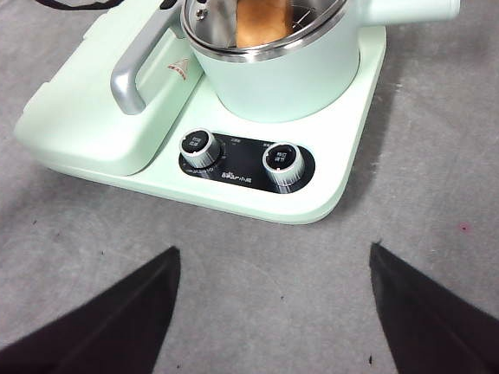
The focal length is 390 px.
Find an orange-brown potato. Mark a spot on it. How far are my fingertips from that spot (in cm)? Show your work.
Where the fingertips would meet: pixel (276, 258), depth ≈ 12.3 cm
Orange-brown potato: pixel (264, 10), depth ≈ 34.8 cm
Forward = object depth − fingertip depth = 34.8 − 12.3 = 22.5 cm
Right of the fingertips ≈ -0.8 cm
Down from the fingertips ≈ -16.7 cm
Distance = √(forward² + right² + down²) = √(22.5² + (-0.8)² + (-16.7)²) = 28.0 cm
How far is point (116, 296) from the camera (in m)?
0.090
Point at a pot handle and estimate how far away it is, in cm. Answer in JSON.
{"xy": [430, 2], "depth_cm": 32.8}
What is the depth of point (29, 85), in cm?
61.0
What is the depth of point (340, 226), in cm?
35.9
